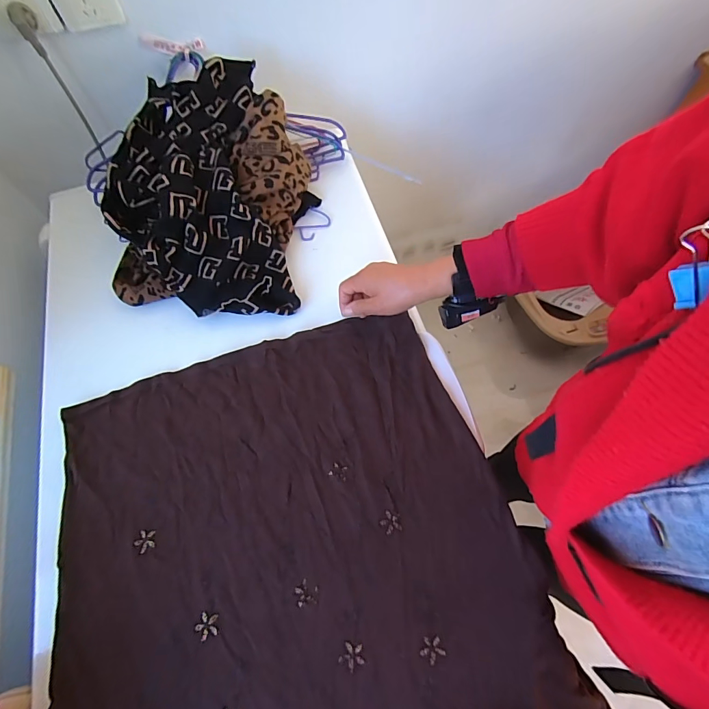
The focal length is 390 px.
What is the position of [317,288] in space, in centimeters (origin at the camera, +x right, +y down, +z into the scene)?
(-5.6, -10.1, 59.6)

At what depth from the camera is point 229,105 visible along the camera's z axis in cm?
59.2

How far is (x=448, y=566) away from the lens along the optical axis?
0.44 metres

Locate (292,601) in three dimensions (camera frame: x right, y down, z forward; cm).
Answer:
(-6.8, 27.1, 42.7)

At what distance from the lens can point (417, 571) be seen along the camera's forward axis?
0.44 metres

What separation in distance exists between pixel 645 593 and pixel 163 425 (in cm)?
51.1

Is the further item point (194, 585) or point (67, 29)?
point (67, 29)

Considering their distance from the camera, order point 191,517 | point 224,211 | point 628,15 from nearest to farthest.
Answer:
point 191,517 → point 224,211 → point 628,15

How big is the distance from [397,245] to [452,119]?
15.67 inches

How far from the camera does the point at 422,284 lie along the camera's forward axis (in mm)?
476

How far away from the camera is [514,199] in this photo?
49.35 inches

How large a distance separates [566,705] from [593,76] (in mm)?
1240

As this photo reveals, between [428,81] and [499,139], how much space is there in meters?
0.31

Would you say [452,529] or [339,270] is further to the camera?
[339,270]

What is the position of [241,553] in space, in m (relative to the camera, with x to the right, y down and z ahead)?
(-0.129, 0.229, 0.447)

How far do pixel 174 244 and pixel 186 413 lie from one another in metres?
0.23

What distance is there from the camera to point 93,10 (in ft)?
1.82

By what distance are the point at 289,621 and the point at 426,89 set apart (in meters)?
1.03

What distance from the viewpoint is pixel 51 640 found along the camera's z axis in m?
0.42

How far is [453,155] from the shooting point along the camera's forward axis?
106.9 cm

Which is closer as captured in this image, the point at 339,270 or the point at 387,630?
the point at 387,630

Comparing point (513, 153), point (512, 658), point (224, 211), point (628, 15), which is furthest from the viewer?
point (513, 153)

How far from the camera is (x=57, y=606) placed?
0.43m
